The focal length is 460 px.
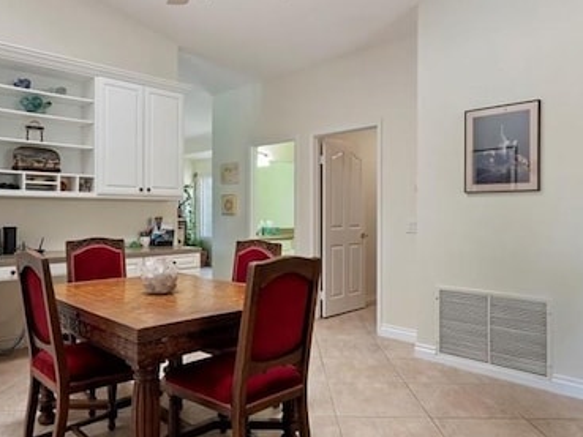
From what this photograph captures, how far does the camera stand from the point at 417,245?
392cm

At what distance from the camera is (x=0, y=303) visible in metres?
3.81

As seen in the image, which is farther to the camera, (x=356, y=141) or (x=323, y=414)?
(x=356, y=141)

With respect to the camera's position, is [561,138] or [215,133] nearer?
[561,138]

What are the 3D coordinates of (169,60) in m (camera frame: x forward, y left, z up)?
(4.77, 1.30, 1.68)

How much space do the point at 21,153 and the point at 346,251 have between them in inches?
141

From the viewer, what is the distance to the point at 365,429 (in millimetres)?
2599

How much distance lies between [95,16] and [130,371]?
3.51 metres

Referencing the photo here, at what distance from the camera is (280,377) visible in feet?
6.62

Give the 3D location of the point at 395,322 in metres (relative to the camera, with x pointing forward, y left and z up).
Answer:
(4.56, -1.00, -1.01)

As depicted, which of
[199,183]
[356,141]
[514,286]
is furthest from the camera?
[199,183]

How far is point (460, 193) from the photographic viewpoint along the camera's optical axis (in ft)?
12.1

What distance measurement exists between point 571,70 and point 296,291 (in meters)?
2.54

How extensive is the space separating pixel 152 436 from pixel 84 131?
3286 mm

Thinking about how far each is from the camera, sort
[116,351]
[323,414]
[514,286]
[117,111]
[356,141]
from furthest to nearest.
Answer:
[356,141] > [117,111] > [514,286] > [323,414] > [116,351]

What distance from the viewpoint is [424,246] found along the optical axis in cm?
387

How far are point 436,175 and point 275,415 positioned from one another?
2233 millimetres

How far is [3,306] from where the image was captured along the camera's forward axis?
3823 millimetres

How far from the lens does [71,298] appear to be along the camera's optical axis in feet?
7.31

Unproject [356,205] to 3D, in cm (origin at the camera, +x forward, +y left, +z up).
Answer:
(573, -79, 16)

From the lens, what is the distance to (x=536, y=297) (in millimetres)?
3298

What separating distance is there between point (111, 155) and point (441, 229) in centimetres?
298

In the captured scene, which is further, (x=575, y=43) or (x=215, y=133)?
(x=215, y=133)
